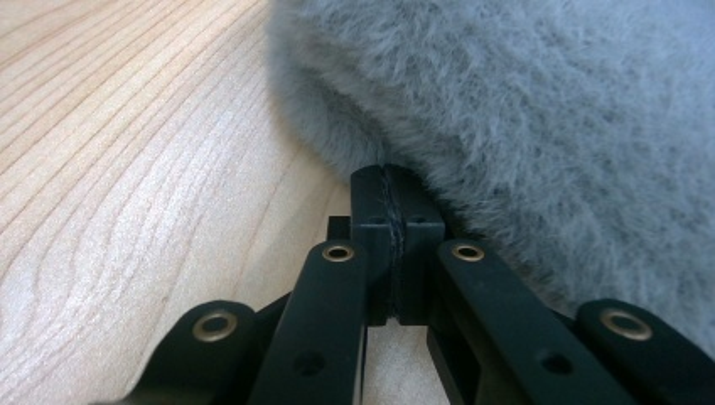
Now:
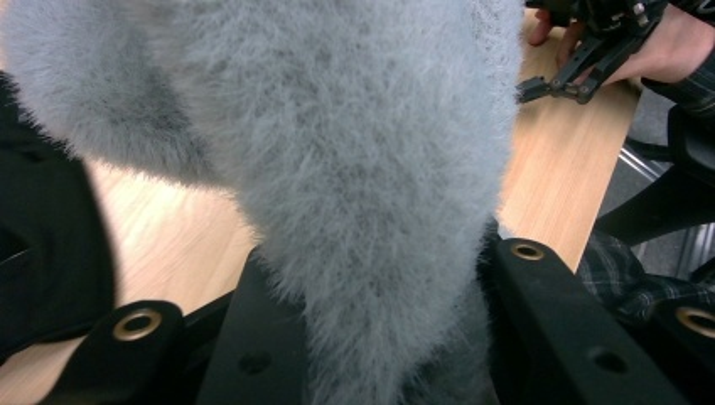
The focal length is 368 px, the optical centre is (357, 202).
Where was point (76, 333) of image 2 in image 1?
out of view
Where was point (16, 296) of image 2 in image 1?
out of view
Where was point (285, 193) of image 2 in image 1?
moved
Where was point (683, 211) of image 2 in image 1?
out of view
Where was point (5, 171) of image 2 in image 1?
out of view
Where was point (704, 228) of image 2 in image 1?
out of view
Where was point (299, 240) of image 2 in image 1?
moved
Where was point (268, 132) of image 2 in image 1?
moved
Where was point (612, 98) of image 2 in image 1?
out of view
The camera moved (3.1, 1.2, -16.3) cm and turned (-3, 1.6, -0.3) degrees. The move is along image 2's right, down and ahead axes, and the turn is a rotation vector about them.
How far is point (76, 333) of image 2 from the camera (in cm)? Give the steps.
Same point in image 1: out of view, so can't triangulate
Depth ≈ 20.8 cm
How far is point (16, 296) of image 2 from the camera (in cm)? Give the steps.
Same point in image 1: out of view, so can't triangulate
Depth ≈ 20.4 cm
